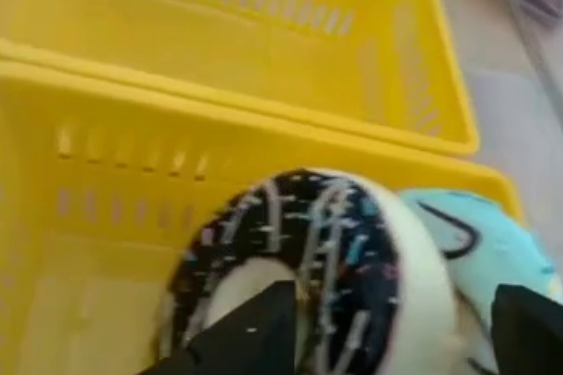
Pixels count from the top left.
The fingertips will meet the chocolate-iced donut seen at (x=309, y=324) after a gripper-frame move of 0.017 m to the left, 0.002 m down and 0.005 m back.
